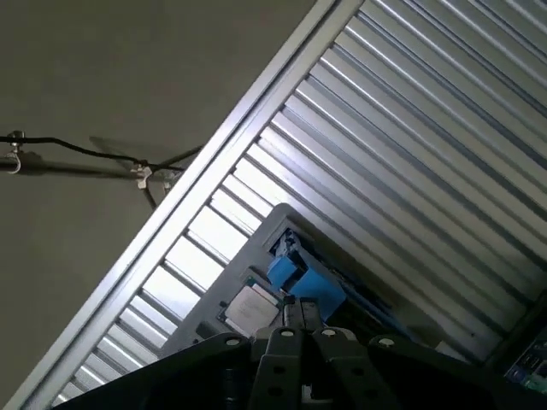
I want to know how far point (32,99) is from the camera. Roughly 1.122 m
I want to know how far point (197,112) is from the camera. Roughly 1.102 m
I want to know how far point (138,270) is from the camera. Roughly 0.343 m
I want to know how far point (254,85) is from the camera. Roughly 0.335 m
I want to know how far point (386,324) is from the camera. Roughly 0.197 m
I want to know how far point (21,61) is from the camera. Roughly 1.115 m
